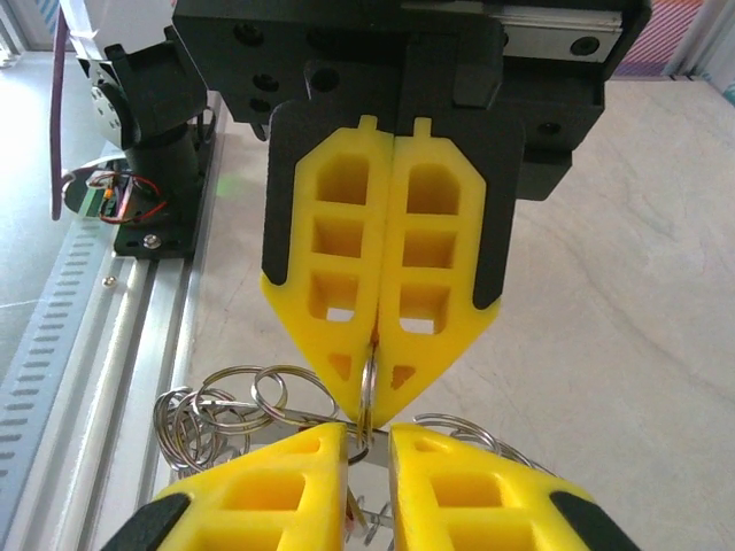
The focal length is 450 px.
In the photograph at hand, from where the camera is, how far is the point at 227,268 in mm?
401

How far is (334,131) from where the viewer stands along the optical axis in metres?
0.093

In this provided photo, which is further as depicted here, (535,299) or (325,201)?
(535,299)

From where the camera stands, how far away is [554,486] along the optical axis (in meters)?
0.065

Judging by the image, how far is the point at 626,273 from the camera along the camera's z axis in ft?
1.388

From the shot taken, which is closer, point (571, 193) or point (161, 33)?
point (161, 33)

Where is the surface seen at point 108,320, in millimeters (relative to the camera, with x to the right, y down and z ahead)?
(-203, 35, 359)

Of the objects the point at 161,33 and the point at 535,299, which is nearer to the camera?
the point at 161,33

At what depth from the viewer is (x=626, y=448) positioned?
0.318 metres

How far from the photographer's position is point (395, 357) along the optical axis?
0.314 feet

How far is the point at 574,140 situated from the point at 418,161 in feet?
0.198

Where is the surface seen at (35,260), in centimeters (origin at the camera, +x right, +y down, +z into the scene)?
(-28.8, -1.5, 39.4)

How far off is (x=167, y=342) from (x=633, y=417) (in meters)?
0.359

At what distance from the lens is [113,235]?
1.361 ft

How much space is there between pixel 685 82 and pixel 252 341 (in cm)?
74.4

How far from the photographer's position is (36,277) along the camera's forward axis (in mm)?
382

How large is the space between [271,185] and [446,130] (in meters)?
0.037
